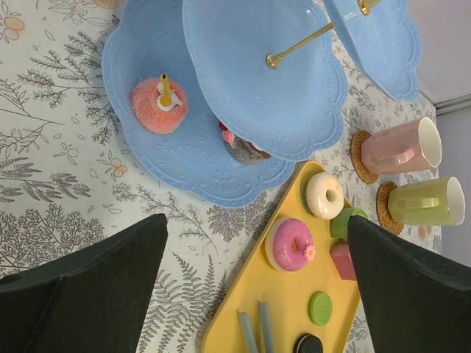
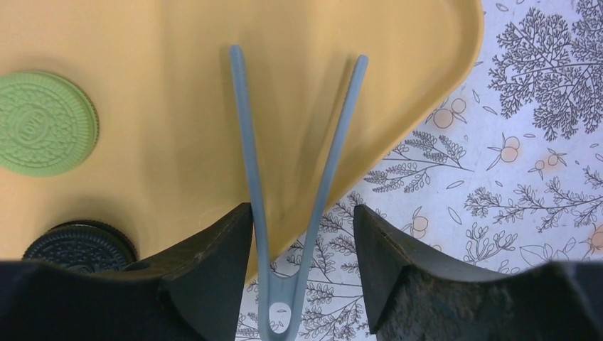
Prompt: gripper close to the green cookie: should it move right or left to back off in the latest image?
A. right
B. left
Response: A

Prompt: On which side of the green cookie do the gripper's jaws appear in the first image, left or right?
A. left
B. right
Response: A

